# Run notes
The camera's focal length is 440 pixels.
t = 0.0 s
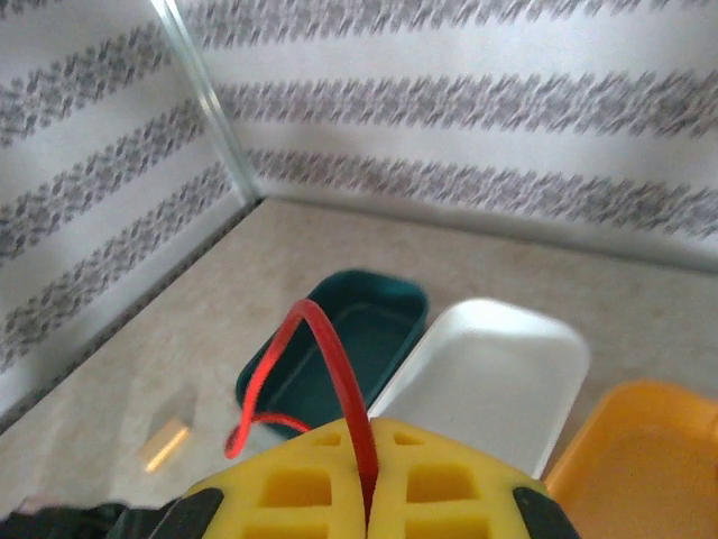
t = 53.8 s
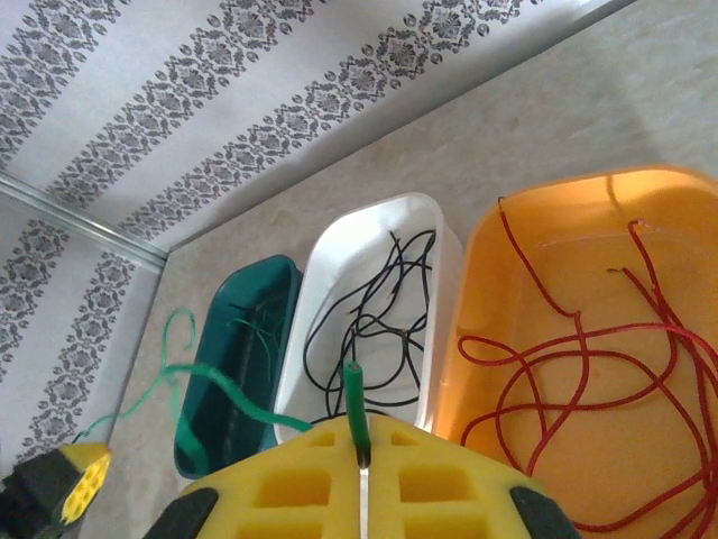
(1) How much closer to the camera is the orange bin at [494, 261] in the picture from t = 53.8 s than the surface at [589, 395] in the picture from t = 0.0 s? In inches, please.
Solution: 4.7
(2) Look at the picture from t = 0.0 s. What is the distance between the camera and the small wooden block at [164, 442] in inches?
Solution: 21.0
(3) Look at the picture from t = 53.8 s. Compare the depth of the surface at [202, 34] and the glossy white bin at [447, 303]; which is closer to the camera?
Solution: glossy white bin at [447, 303]
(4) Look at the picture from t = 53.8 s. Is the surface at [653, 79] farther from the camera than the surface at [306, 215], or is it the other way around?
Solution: surface at [306, 215]
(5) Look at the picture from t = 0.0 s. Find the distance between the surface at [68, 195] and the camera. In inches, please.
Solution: 27.4
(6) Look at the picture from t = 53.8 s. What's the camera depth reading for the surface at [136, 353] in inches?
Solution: 34.5
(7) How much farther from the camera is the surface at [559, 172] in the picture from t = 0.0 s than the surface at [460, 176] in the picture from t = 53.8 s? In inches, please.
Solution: 4.9
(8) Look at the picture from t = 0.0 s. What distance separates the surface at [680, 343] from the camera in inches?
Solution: 19.3
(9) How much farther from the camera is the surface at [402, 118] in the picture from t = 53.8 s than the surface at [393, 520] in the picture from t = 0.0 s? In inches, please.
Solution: 21.2
